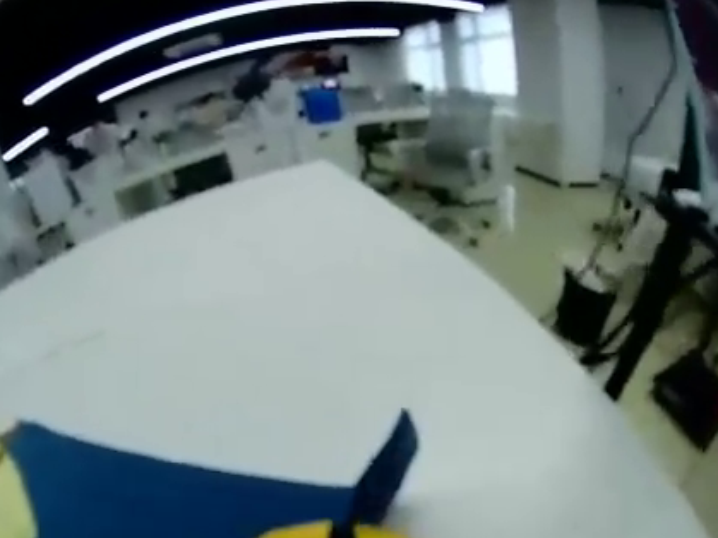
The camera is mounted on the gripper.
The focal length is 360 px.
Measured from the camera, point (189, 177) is 2.92 meters away.
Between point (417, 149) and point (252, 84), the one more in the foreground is point (417, 149).
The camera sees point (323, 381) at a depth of 0.26 meters.
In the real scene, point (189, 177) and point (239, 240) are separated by 2.86 meters, point to point.
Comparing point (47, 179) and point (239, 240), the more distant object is point (47, 179).
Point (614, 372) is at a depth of 0.42 meters.
